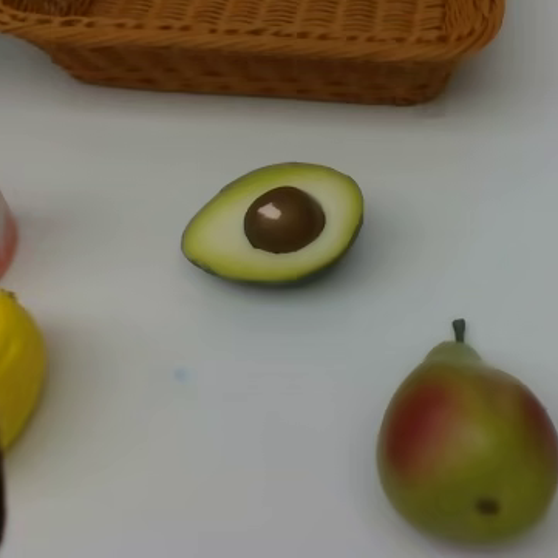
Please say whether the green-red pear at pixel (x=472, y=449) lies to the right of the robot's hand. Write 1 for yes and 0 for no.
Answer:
1
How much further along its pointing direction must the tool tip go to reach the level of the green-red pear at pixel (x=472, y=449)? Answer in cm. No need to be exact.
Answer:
Roughly 19cm ahead of the tips.
